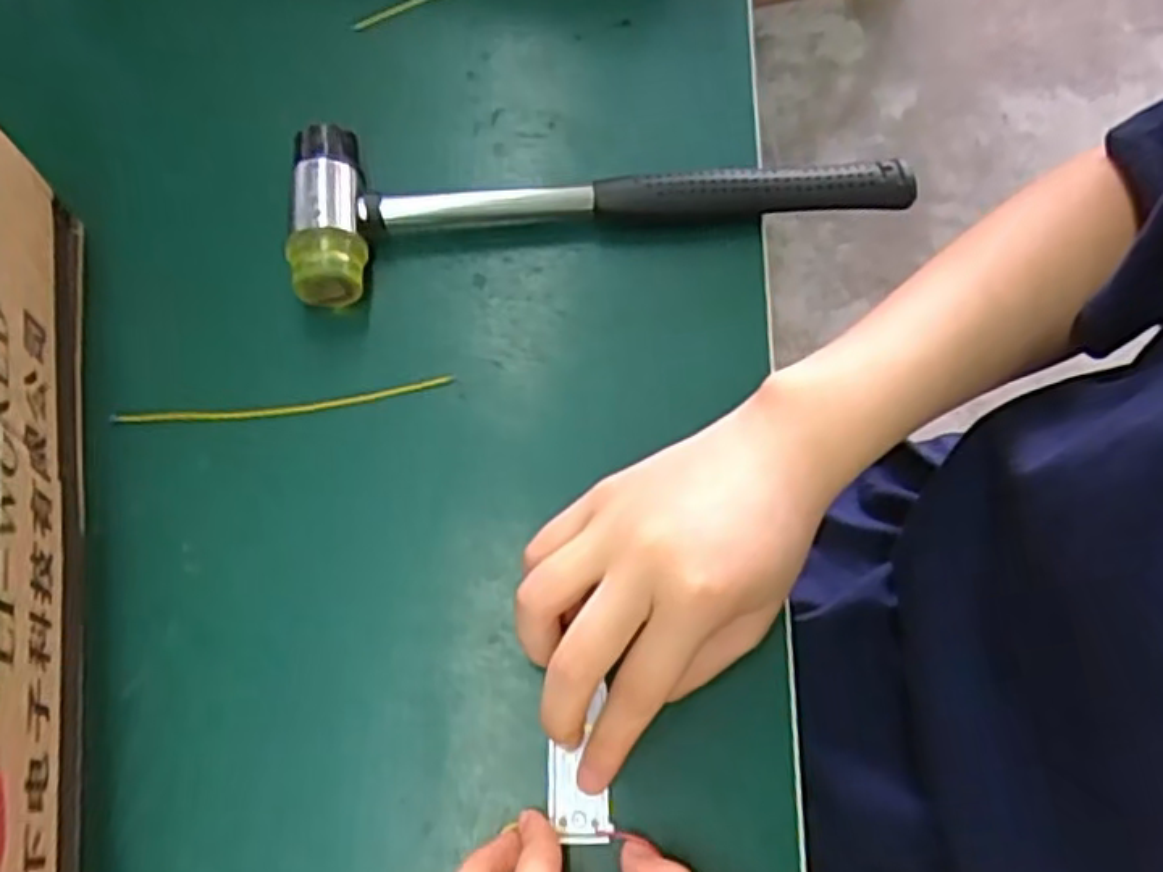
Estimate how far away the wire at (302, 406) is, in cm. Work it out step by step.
Opposite edges: (112, 422), (448, 384)
Real size ≈ 13.1 cm
Size in the image = √((448 − 112)² + (422 − 384)²) = 338 px
Focal length ≈ 940 px
Distance from the camera = focal length × real size / size in the image = 940 × 13.1 / 338 = 36.4 cm
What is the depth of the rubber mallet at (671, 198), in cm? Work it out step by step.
Opposite edges: (295, 158), (916, 198)
Real size ≈ 24.9 cm
Size in the image = √((916 − 295)² + (198 − 158)²) = 622 px
Distance from the camera = focal length × real size / size in the image = 940 × 24.9 / 622 = 37.6 cm
